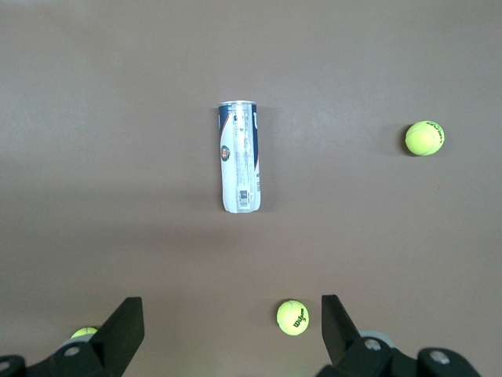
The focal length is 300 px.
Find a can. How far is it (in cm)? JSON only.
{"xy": [238, 114], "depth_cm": 55.7}
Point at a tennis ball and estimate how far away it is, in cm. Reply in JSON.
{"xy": [424, 140], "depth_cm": 56.4}
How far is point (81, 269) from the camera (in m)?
0.675
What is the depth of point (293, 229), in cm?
64.8
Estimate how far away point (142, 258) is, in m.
0.667
